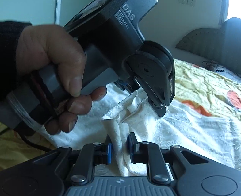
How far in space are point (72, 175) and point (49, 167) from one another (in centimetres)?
1.5

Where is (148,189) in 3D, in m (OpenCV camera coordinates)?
(0.012, 0.038, 0.050)

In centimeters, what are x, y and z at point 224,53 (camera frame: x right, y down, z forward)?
(100.6, -44.1, 106.7)

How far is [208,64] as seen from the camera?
112.2 cm

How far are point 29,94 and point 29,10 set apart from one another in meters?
0.933

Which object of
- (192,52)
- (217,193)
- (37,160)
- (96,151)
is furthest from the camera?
(192,52)

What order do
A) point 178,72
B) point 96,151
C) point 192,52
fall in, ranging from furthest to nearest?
point 192,52, point 178,72, point 96,151

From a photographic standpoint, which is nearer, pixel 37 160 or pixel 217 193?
pixel 217 193

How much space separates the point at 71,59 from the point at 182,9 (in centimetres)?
152.6

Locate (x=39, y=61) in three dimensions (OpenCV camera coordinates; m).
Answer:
(-0.059, -0.027, 0.090)

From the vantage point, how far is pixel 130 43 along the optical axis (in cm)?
9.9

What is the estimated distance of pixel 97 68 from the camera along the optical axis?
11.4 cm

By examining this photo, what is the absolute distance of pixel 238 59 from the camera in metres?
1.004

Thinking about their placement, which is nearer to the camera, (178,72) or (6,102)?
(6,102)

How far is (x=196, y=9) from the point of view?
107.7cm

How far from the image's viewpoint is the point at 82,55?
0.096 m

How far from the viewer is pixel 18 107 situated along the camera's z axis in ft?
0.284

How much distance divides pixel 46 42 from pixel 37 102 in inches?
1.82

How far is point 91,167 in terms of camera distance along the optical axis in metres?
0.065

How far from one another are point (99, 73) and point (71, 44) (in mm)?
38

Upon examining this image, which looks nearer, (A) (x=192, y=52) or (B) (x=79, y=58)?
(B) (x=79, y=58)

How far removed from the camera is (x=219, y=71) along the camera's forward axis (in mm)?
867

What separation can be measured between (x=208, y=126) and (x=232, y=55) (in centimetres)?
135.6
